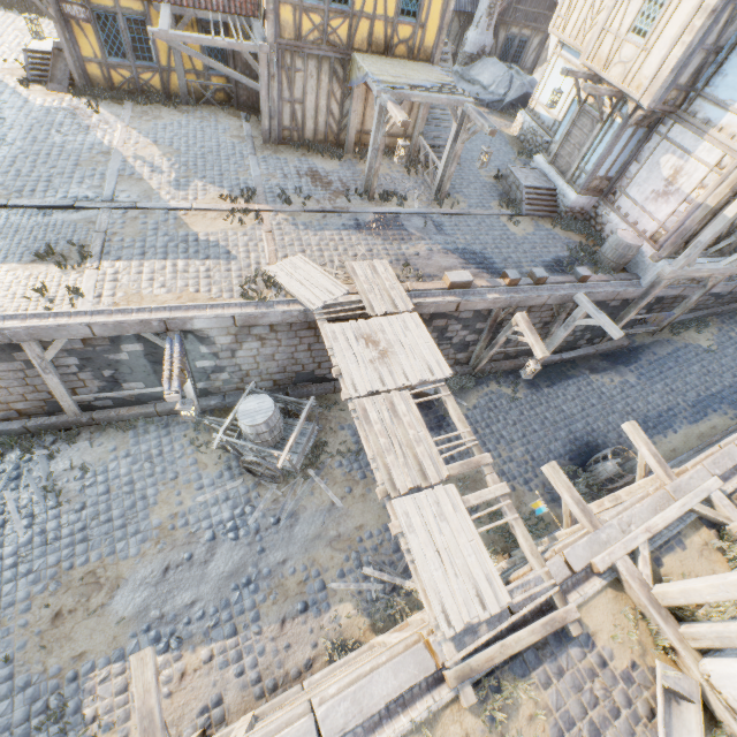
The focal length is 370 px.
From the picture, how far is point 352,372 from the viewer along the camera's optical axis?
7.88 metres

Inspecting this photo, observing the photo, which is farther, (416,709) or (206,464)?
(206,464)

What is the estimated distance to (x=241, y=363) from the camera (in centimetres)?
991

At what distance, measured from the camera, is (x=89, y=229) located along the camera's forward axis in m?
9.41

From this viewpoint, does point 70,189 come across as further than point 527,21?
No

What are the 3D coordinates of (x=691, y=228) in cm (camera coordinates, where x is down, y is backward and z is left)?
(-419, -1103, -967)

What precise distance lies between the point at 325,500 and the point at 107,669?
205 inches

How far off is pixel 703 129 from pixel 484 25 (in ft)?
54.0

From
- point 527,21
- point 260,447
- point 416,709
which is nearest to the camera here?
point 416,709

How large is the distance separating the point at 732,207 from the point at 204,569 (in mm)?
16381

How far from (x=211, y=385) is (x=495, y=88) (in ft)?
75.3

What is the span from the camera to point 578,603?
6109mm

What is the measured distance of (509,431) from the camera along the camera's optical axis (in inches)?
473

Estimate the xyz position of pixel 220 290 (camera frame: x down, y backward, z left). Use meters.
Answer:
(-1.88, -8.93, 3.59)

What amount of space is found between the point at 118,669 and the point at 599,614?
29.1ft

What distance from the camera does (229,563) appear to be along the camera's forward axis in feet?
27.7

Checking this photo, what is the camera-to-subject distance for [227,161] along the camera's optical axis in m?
12.5

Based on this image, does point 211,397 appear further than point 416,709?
Yes

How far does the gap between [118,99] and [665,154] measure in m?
19.0

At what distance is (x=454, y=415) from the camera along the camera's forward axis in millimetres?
7809

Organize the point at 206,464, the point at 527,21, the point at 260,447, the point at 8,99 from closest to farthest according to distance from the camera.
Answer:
the point at 260,447
the point at 206,464
the point at 8,99
the point at 527,21

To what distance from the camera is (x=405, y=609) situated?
8391mm

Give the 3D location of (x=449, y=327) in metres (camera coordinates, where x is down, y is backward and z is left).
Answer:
(-1.25, -11.31, -2.49)
